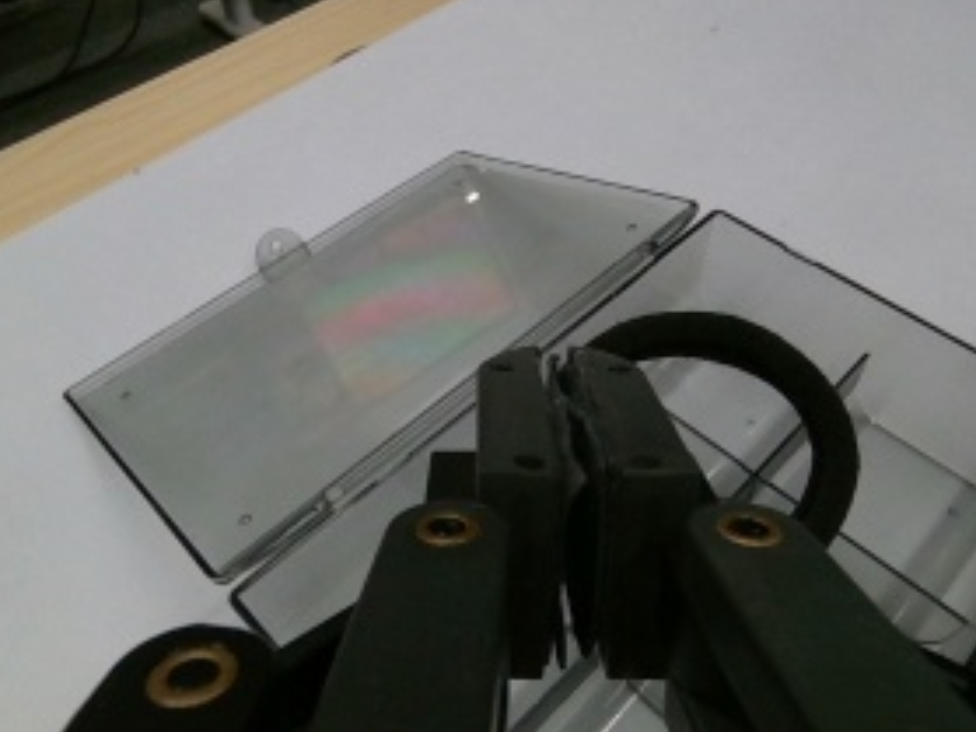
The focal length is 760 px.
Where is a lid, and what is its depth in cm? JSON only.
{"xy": [274, 401], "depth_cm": 25.2}
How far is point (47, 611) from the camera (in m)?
0.21
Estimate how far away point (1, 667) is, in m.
0.20
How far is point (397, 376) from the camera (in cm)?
25.7
